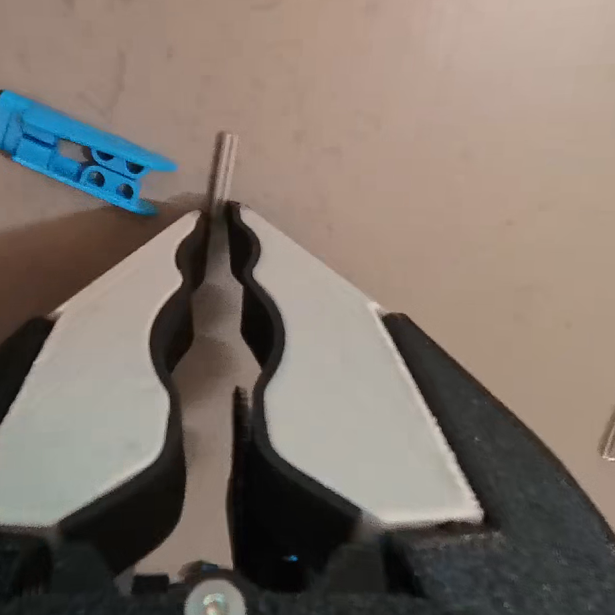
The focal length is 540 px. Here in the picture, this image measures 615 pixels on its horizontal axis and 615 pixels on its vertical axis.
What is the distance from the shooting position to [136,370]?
0.268 ft

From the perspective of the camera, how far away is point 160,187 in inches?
5.66

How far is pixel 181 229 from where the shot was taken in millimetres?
116

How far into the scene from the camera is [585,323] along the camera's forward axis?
19.2 cm

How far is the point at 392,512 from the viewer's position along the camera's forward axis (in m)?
0.069

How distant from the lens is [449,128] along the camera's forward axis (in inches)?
5.93

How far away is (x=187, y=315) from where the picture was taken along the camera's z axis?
0.105 m

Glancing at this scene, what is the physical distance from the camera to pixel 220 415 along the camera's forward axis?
18.8cm
